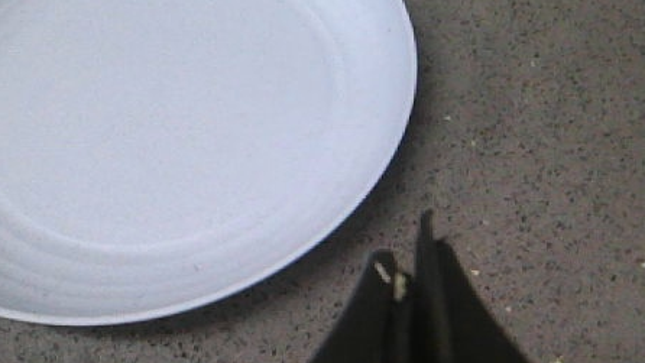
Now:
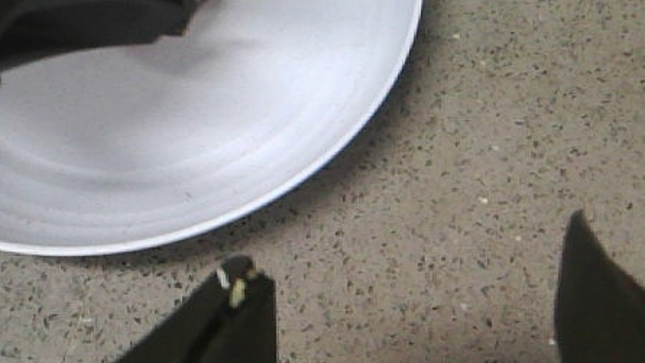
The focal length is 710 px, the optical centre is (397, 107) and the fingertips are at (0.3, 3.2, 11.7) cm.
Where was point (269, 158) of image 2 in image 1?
[272, 233]
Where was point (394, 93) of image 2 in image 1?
[391, 171]
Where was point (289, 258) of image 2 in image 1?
[290, 328]
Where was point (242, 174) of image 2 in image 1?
[246, 248]
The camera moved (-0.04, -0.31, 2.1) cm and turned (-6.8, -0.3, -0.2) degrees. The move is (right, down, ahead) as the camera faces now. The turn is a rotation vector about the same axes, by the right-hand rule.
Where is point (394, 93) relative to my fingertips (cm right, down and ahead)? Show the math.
Same point in image 1: (391, 171)
Lens distortion: small
Without the rotation = (391, 171) rotated by (6.8, 0.3, 0.2) degrees = (395, 87)
Disparity in y = 87 - 93 = -6 px, too small to triangulate
Depth ≈ 28.7 cm
Right of the camera = (x - centre x) · depth / focal length = (394 - 397) · 28.7 / 710 = -0.1 cm
Down from the camera = (y - centre y) · depth / focal length = (93 - 107) · 28.7 / 710 = -0.6 cm
From the fingertips = (right, down, depth) - fingertips = (-0.1, -0.6, 28.7) - (0.3, 3.2, 11.7) = (-0.4, -3.8, 17.0) cm
Would closing now pinch that exact spot? no
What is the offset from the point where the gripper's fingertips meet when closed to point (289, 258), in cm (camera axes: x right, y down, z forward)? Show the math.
Same point in image 1: (290, 328)
Lens distortion: small
Without the rotation = (290, 328) rotated by (6.8, 0.3, 0.2) degrees = (296, 238)
Disparity in y = 238 - 258 = -20 px
Pixels from centre = 238 - 107 = 131 px
Depth = (focal length · move down - pixels from centre · move ahead) / disparity = (710 · (-0.31) - 131 · 2.1) / (-20) = (-220.1 - 275.1) / (-20) = -495.2 / (-20) = 24.8 cm
Right of the camera = (x - centre x) · depth / focal length = (289 - 397) · 24.8 / 710 = -3.8 cm
Down from the camera = (y - centre y) · depth / focal length = (258 - 107) · 24.8 / 710 = 5.3 cm
From the fingertips = (right, down, depth) - fingertips = (-3.8, 5.3, 24.8) - (0.3, 3.2, 11.7) = (-4.1, 2.1, 13.1) cm
Would closing now pinch that exact spot? no
